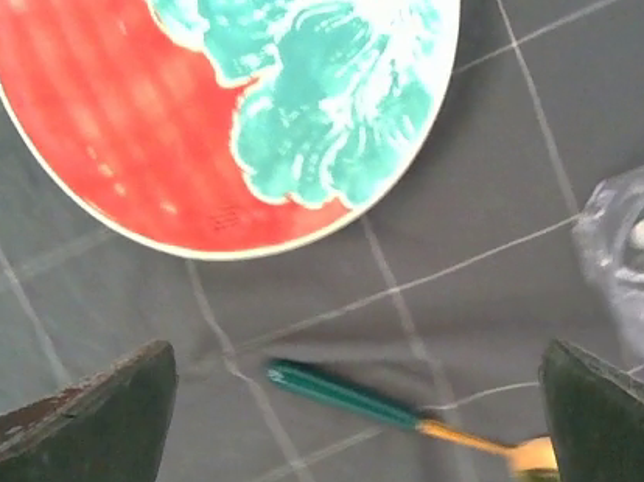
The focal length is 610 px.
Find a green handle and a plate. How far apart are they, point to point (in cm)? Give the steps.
Green handle: at (302, 380), depth ≈ 32.4 cm
Plate: at (226, 76), depth ≈ 29.0 cm
Difference in the image plane ≈ 15.4 cm
Depth difference = 32.4 − 29.0 = 3.4 cm
Distance = √(difference in the image plane² + depth difference²) = √(15.4² + 3.4²) = 15.8 cm
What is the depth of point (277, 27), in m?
0.283
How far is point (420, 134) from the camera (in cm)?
27.2
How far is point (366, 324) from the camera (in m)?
0.319
